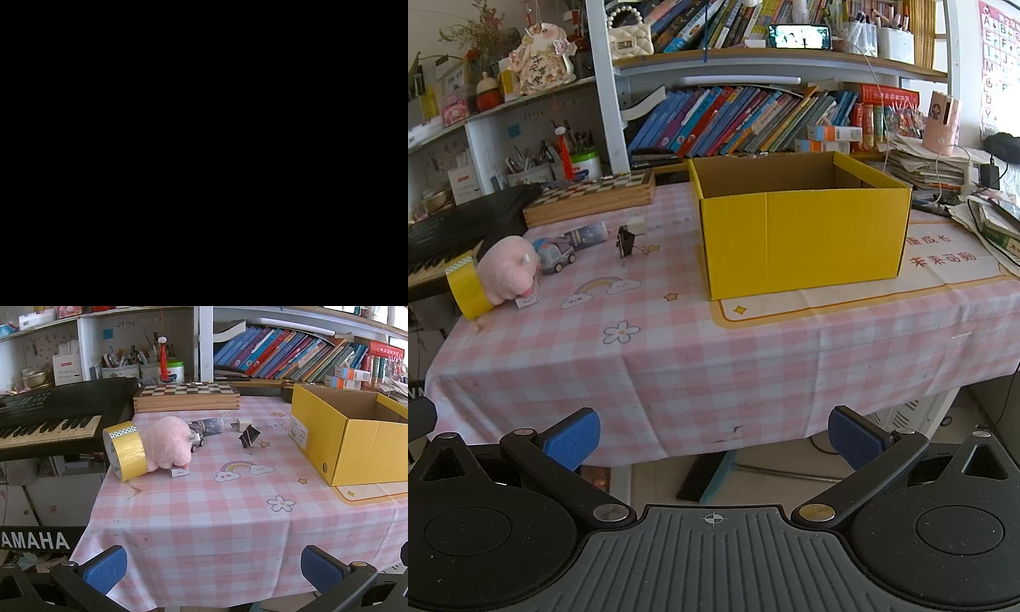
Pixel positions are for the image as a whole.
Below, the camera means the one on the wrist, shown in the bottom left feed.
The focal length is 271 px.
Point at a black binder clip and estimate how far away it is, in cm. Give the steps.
Position in the image: (250, 436)
Edge pixels: (244, 448), (258, 430)
Span in the image = √((258 - 244)² + (448 - 430)²) = 23 px
True span ≈ 4.3 cm
Depth = focal length × true span / span in the image = 271 × 4.3 / 23 = 50.7 cm
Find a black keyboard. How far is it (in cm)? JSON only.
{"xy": [20, 424], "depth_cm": 60.8}
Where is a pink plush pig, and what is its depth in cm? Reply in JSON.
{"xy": [169, 444], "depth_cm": 38.2}
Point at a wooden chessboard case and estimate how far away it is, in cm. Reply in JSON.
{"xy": [187, 396], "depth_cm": 67.8}
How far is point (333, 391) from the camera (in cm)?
52.4
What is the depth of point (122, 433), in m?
0.375
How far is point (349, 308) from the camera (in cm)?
69.7
